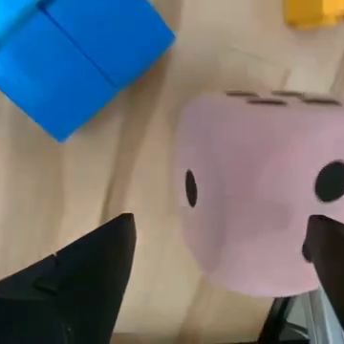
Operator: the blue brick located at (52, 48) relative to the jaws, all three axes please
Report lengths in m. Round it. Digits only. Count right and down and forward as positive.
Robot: -0.06, -0.06, +0.03
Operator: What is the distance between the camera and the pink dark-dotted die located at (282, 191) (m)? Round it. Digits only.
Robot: 0.12
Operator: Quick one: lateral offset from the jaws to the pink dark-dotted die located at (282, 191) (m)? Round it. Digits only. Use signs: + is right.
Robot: +0.02
